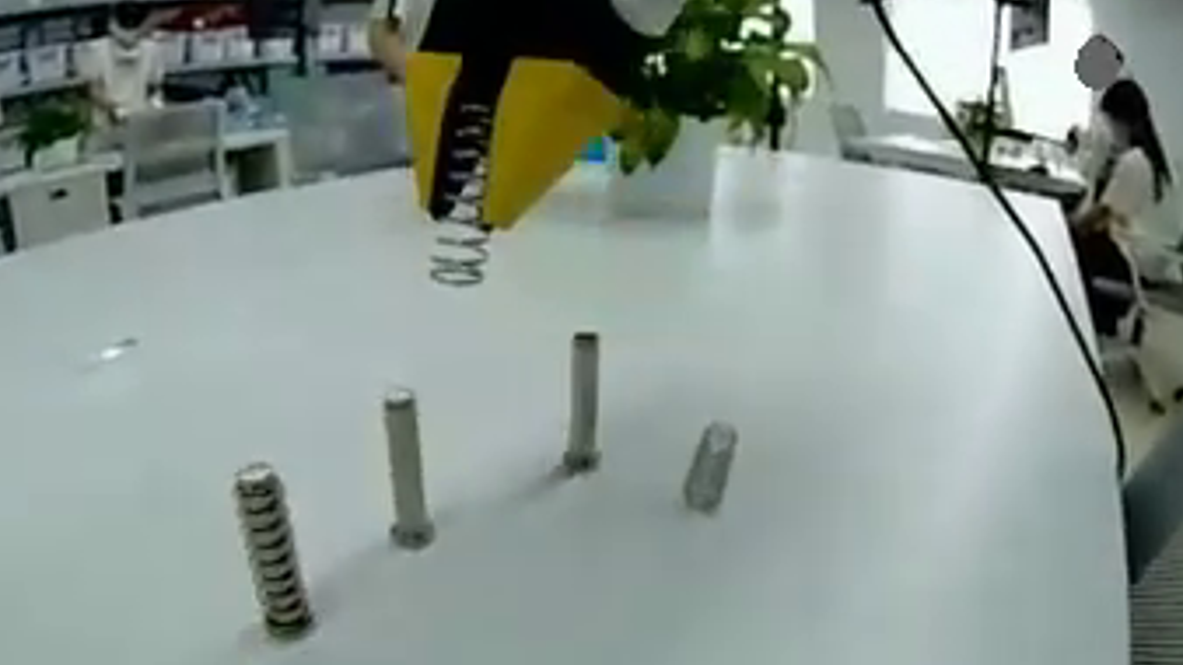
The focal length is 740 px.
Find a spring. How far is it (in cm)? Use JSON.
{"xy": [470, 117], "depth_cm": 19.9}
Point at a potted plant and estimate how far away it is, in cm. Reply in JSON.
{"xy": [726, 71], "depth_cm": 79.2}
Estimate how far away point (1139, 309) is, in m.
2.187
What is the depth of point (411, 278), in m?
0.623
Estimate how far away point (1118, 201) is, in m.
2.024
